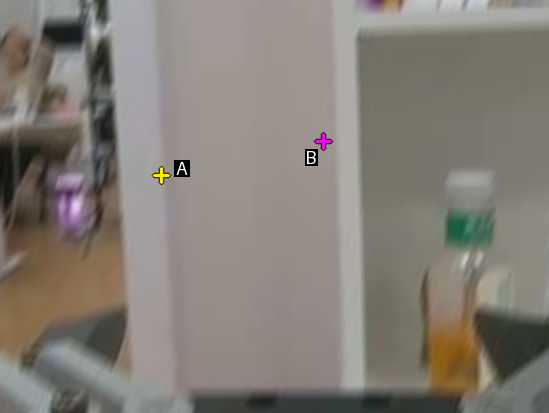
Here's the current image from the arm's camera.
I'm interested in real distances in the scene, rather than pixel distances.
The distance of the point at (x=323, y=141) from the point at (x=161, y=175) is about 7.4 inches.
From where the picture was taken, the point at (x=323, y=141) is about 34.7 inches away.
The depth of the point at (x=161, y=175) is 35.1 inches.
